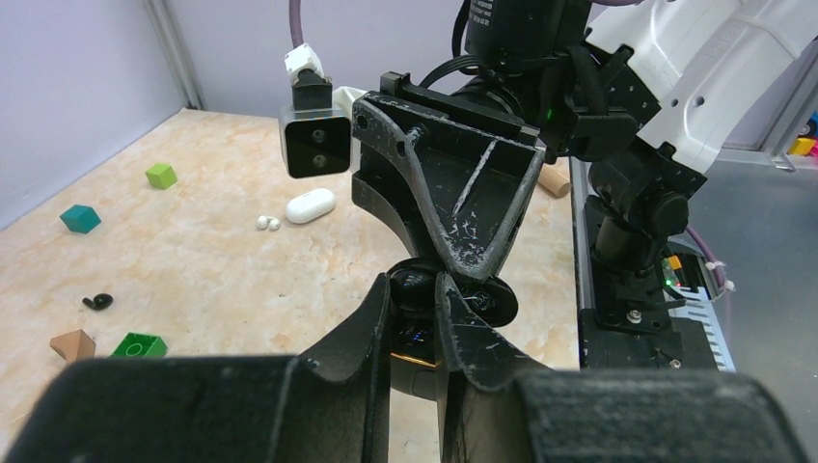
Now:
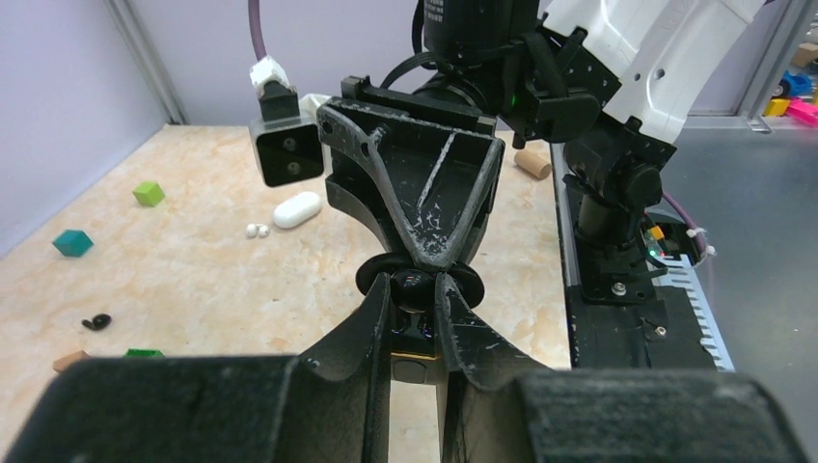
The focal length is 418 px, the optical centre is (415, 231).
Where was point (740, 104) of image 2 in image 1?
[764, 140]
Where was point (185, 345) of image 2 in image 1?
[186, 334]
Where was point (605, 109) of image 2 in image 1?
[639, 132]
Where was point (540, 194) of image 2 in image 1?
[557, 212]
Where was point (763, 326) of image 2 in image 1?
[781, 369]
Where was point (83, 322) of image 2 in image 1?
[84, 300]
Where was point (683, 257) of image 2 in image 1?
[700, 289]
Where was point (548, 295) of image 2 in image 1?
[560, 316]
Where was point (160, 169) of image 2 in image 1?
[174, 152]
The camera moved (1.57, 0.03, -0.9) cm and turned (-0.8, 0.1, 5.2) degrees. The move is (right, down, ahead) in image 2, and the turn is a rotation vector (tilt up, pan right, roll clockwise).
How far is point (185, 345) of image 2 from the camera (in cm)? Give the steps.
Same point in image 1: (186, 334)
Lens distortion: small
Corrected for the turn = (186, 334) rotated by (0.8, -0.1, -5.2) degrees = (196, 348)
Disparity in x = 196 − 185 = 11 px
Pixels from centre = 196 − 415 = -219 px
Depth = (focal length × move right − pixels from centre × move ahead) / disparity = (418 × 1.57 − (-219) × (-0.9)) / 11 = (656.26 − 197.1) / 11 = 459.16 / 11 = 41.7 cm
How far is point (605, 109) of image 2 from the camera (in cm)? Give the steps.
Same point in image 1: (639, 132)
Lens distortion: small
Corrected for the turn = (639, 132) rotated by (0.8, -0.1, -5.2) degrees = (629, 106)
Disparity in x = 629 − 605 = 24 px
Pixels from centre = 629 − 415 = 214 px
Depth = (focal length × move right − pixels from centre × move ahead) / disparity = (418 × 1.57 − 214 × (-0.9)) / 24 = (656.26 − (-192.6)) / 24 = 848.86 / 24 = 35.4 cm
